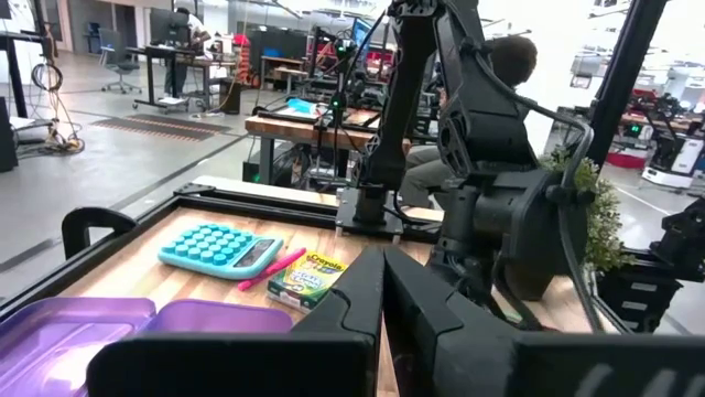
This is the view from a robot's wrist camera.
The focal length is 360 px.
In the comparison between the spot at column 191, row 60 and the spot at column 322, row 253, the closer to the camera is the spot at column 322, row 253.
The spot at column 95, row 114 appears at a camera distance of 473.5 centimetres.
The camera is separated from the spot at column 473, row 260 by 33.5 centimetres.
